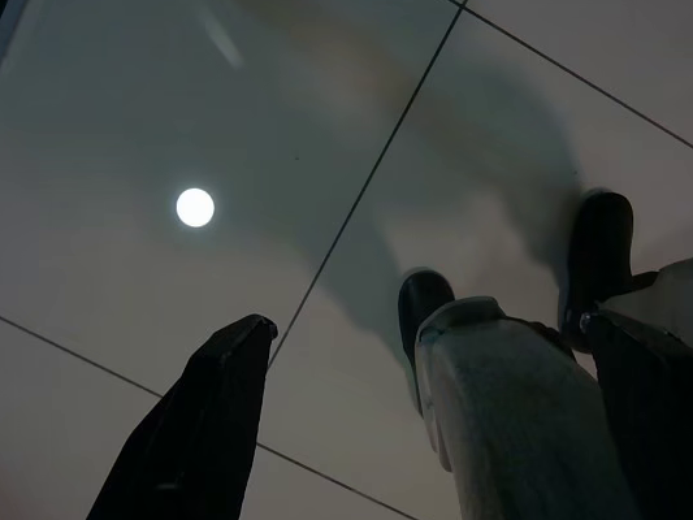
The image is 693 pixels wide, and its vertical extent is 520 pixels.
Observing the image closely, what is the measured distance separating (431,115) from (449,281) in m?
0.202

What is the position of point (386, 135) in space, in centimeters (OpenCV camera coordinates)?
(4.9, -14.6, 61.8)

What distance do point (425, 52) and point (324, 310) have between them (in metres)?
0.328

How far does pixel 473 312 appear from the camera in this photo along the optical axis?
0.297 metres

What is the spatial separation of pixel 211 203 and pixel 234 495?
570 millimetres

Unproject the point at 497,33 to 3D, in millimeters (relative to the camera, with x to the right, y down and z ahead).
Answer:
(178, -266, 604)

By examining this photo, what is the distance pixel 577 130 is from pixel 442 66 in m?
0.182

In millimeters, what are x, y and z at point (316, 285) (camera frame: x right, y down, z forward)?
(-34, 31, 642)

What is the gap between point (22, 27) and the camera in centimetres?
62.7

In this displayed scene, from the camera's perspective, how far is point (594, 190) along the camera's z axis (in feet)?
2.058

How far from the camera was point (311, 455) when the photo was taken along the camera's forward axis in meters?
0.670

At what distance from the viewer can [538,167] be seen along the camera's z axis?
62.4 cm

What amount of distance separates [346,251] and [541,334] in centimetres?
39.2

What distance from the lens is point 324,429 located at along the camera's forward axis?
66.6cm

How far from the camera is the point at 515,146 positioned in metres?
0.620

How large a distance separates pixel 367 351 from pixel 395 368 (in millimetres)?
43

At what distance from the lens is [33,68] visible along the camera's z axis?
24.90 inches

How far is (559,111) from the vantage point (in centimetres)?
61.5
